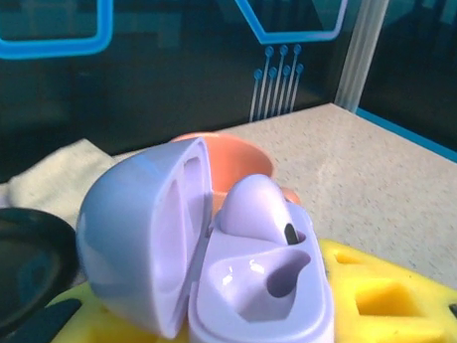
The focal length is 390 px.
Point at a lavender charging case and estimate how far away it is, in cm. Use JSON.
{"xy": [160, 262], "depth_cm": 5.2}
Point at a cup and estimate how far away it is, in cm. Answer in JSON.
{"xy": [236, 158], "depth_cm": 44.8}
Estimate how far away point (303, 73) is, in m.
0.748
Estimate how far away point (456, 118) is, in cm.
72.6
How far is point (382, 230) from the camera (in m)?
0.465
